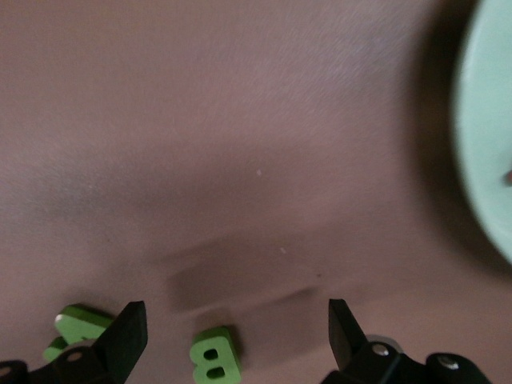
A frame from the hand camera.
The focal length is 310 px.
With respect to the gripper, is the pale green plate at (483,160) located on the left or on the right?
right

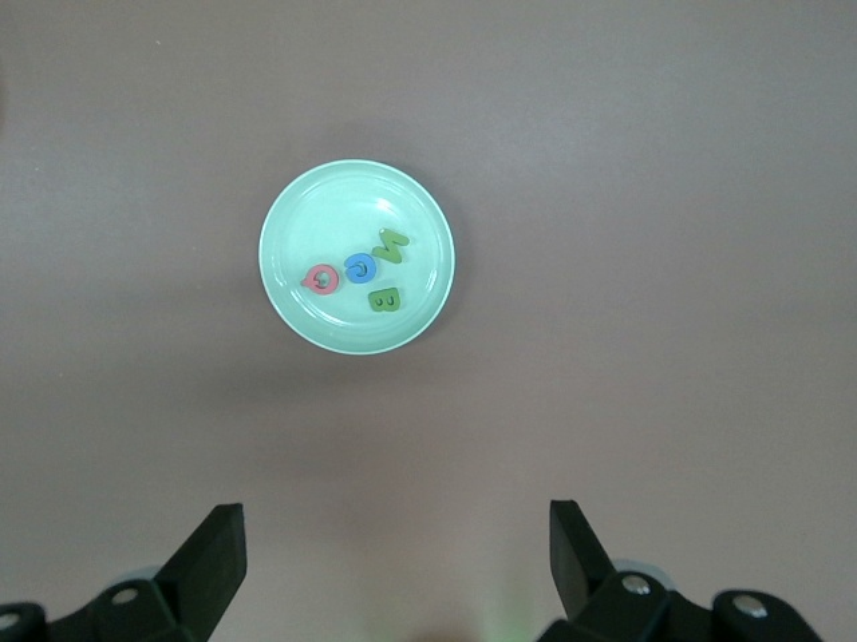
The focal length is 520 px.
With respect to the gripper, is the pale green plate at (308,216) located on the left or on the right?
left

